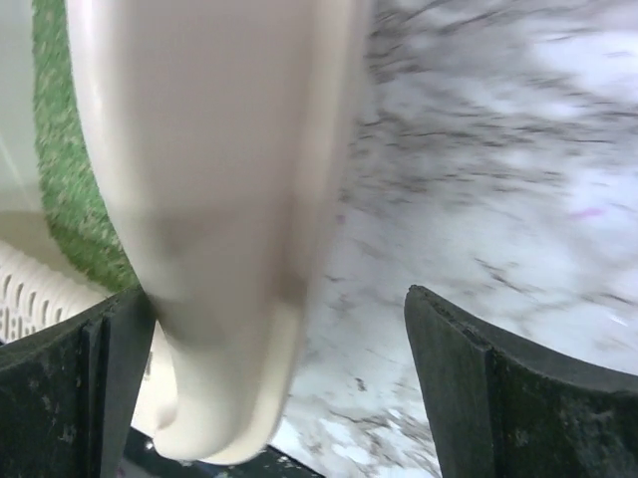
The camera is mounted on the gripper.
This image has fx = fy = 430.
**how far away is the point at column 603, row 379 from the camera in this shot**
~0.072 m

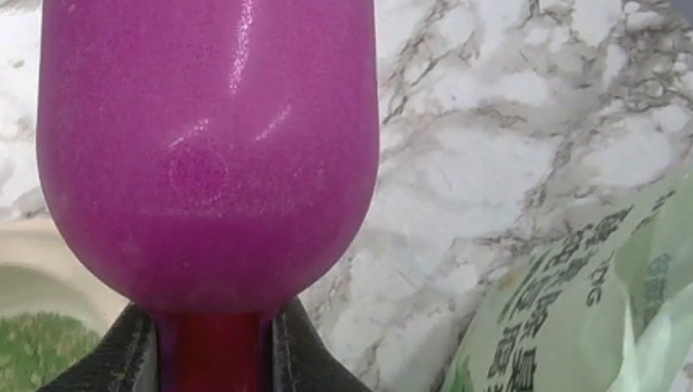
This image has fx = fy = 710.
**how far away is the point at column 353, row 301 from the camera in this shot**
~0.476 m

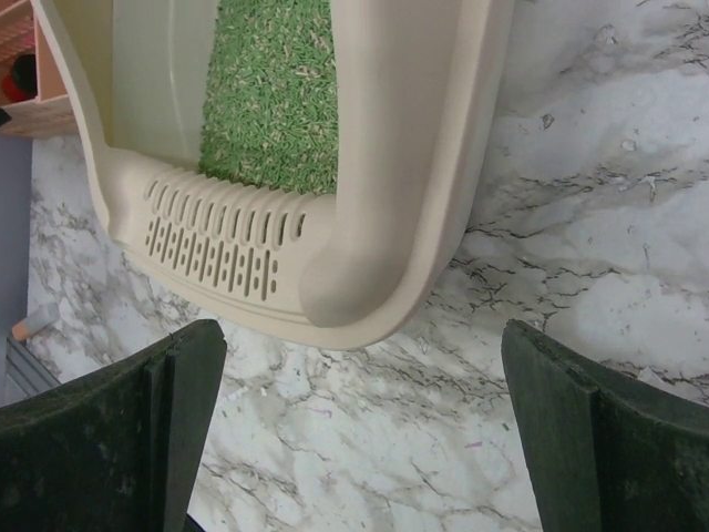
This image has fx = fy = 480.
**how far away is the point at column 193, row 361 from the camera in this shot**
~0.127 m

